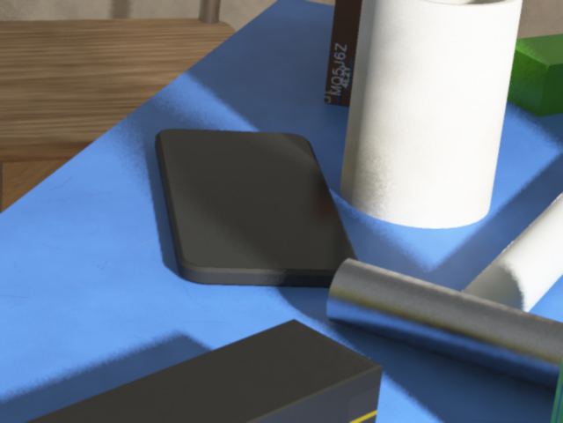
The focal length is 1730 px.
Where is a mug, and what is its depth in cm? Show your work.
Pixel: (427, 109)
Edge pixels: (351, 99), (503, 117)
Size in pixels = sqrt((503 - 351)^2 + (117 - 99)^2) = 153 px
Physical size ≈ 7.0 cm
Distance = focal length * physical size / size in pixels = 1730 * 7.0 / 153 = 79.2 cm
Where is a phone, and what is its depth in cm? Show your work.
Pixel: (250, 209)
Edge pixels: (165, 206), (337, 210)
Size in pixels = sqrt((337 - 165)^2 + (210 - 206)^2) = 172 px
Physical size ≈ 7.8 cm
Distance = focal length * physical size / size in pixels = 1730 * 7.8 / 172 = 78.5 cm
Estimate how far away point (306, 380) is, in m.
0.57
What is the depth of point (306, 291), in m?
0.72
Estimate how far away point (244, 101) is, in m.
0.93
